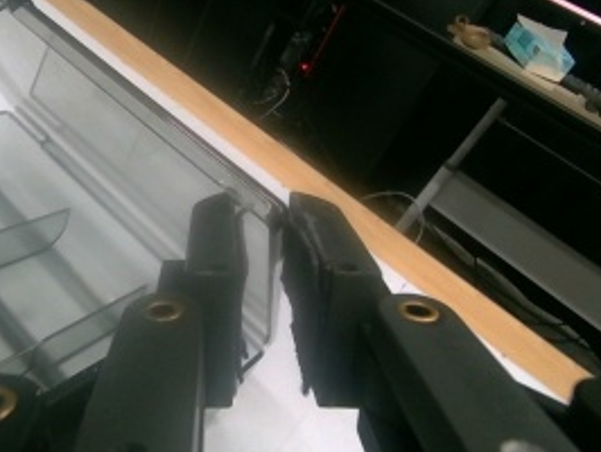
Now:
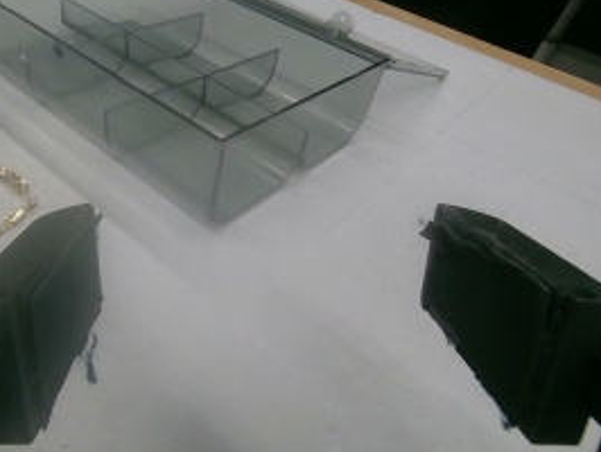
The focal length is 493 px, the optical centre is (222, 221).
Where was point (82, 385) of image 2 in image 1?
out of view
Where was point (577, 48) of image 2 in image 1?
[470, 178]
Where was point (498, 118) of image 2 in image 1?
hidden
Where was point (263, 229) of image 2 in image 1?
out of view
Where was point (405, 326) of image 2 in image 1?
out of view
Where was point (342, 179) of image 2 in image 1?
out of view
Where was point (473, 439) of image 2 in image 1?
out of view
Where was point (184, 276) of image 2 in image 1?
out of view
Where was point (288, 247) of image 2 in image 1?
out of view
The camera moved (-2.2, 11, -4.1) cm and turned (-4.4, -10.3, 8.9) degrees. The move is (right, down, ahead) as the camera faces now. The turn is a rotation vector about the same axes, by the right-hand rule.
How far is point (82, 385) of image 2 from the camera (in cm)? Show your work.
In image 1: out of view, so can't triangulate
Depth by eye ≈ 14.1 cm
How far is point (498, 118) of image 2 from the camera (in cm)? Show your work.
In image 1: hidden, so can't triangulate
Depth by eye ≈ 30.7 cm
